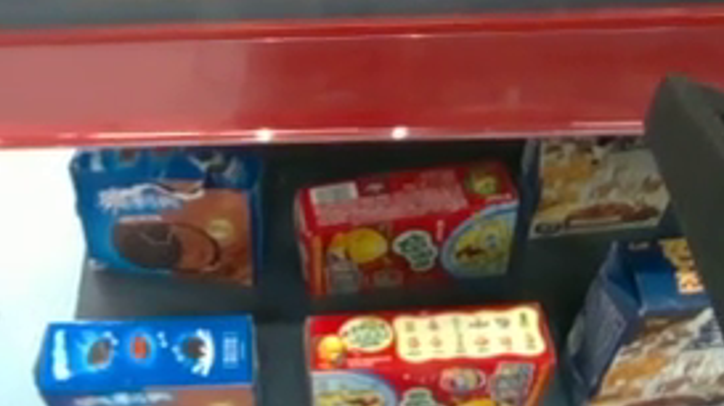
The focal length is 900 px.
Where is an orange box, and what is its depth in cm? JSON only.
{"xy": [409, 364], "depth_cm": 52.7}
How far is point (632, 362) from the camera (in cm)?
49.9
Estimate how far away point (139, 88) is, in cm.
28.0
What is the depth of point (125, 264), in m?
0.607
